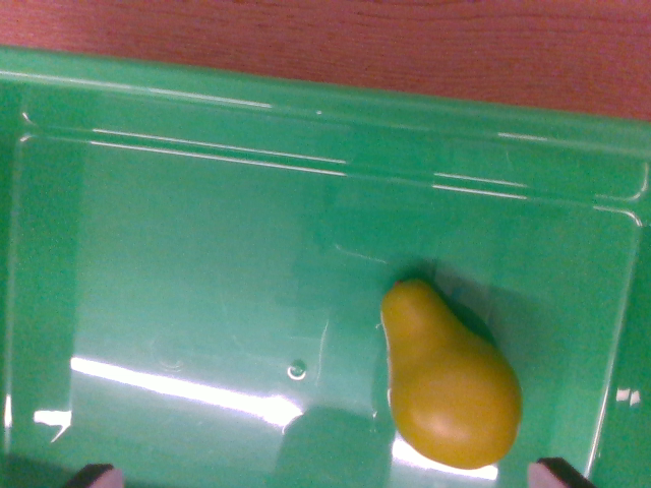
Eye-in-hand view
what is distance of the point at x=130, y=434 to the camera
375mm

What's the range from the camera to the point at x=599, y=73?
325mm

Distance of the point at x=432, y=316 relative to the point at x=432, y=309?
4mm

